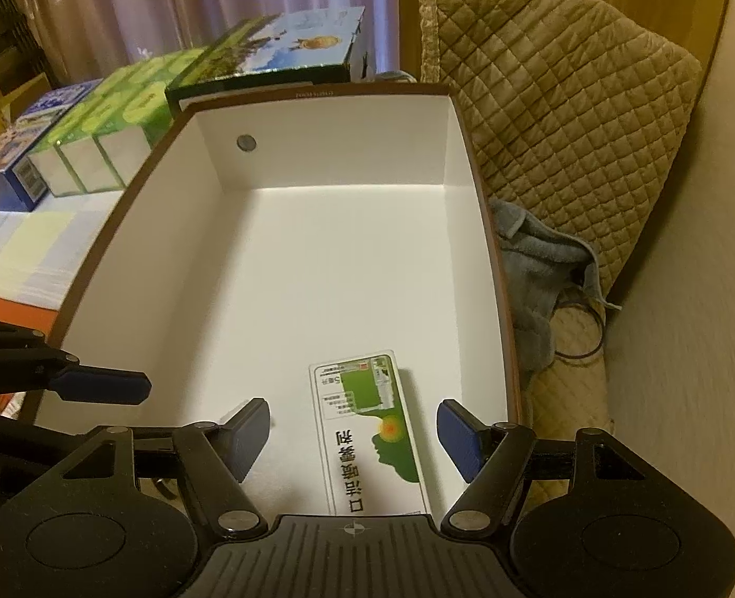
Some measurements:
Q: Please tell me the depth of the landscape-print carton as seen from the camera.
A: The distance between the lens and the landscape-print carton is 368 millimetres.
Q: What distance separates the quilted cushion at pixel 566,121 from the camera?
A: The camera is separated from the quilted cushion at pixel 566,121 by 470 millimetres.
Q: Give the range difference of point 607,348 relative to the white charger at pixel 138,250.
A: There isn't a white charger in this view.
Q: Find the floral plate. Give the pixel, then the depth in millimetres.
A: I can't tell, because I don't see any floral plate.
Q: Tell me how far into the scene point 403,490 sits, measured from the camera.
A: The depth of point 403,490 is 203 millimetres.
